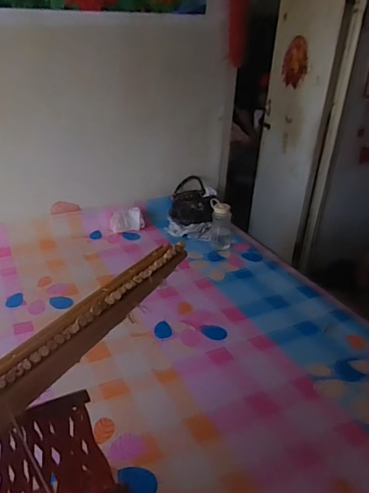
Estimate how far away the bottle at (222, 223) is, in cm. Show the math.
Opposite edges: (221, 202), (220, 250)
True span: about 19.9 cm
Apparent span = sqrt((221 - 220)^2 + (250 - 202)^2) = 48 px
Focal length: about 420 px
Distance from the camera = focal length * true span / apparent span = 420 * 19.9 / 48 = 174.1 cm
